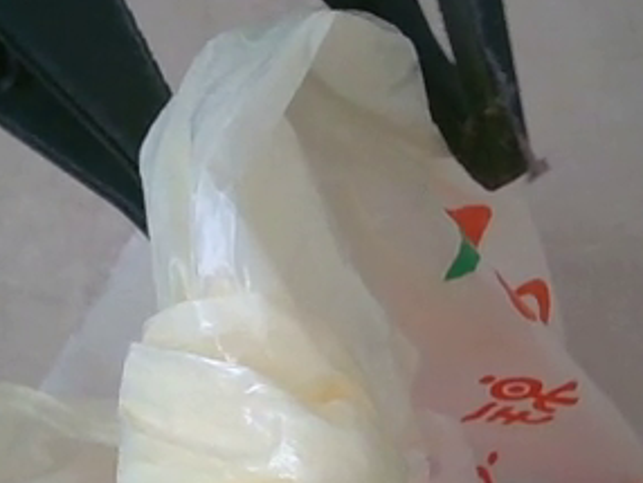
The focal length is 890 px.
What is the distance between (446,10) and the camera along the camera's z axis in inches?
5.92

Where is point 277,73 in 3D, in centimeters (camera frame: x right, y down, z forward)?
(-0.5, -1.9, 10.4)

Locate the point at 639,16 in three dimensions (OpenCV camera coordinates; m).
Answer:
(0.160, -0.113, 0.461)

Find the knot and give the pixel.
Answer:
[255, 432]

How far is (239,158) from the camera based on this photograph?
97 mm

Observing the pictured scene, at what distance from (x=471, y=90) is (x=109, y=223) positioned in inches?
12.64

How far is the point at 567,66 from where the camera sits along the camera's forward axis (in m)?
0.451

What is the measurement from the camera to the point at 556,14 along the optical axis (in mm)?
470

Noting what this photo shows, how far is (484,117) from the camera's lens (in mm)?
155

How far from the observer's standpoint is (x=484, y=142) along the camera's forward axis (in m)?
0.157

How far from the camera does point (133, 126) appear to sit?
130 millimetres

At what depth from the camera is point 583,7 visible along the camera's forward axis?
470 mm
